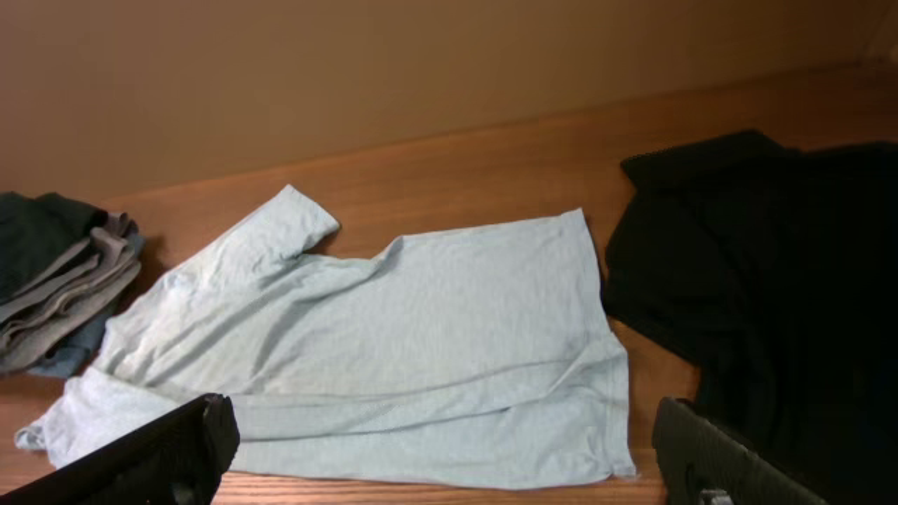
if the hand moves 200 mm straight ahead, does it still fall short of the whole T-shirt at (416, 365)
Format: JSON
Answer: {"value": true}
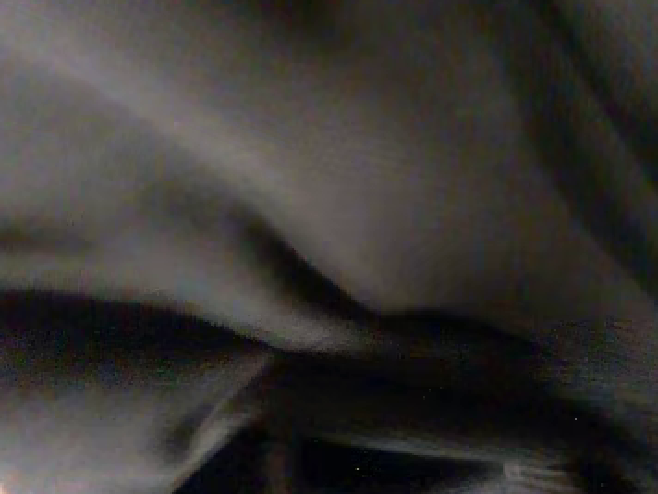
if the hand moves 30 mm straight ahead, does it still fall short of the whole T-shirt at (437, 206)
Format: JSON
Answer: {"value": false}
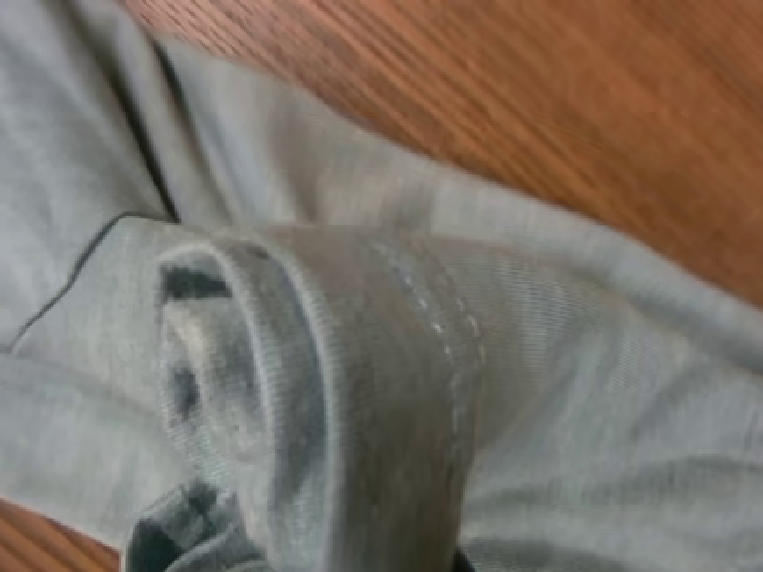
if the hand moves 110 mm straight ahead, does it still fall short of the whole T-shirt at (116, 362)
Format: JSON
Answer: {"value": false}
